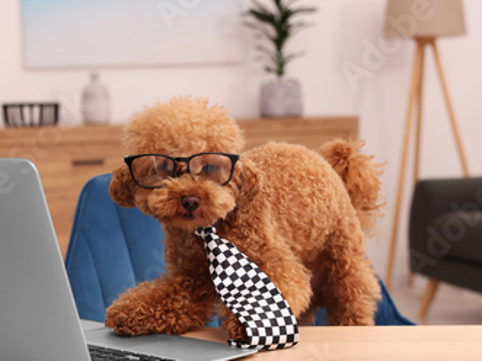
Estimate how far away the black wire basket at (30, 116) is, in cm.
402.3
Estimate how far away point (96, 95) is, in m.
4.129
